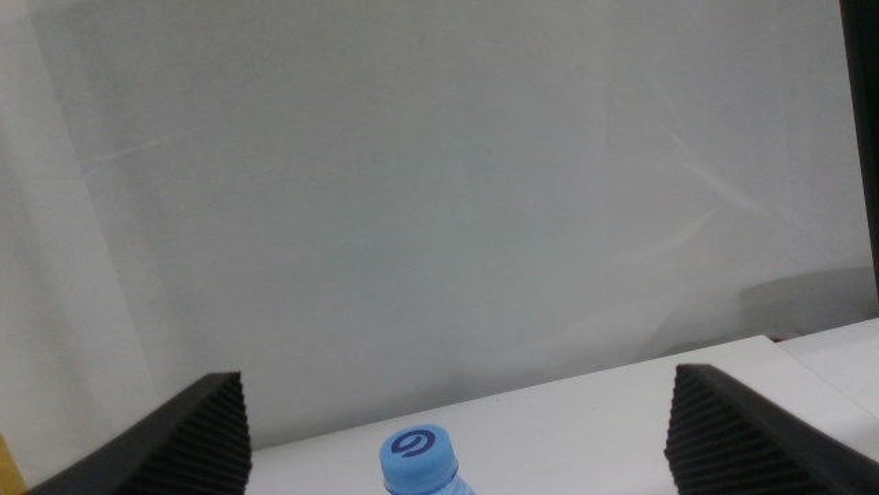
Along where the gripper points, the separation between its tips and the bottle is 0.126 m.
To aim the arm at the bottle, jog it 0.017 m to the left and 0.103 m down.
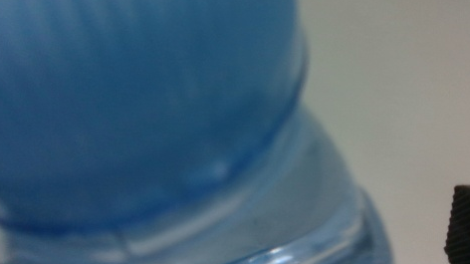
Along where the gripper points, the separation between its tips and the bottle is 0.120 m.
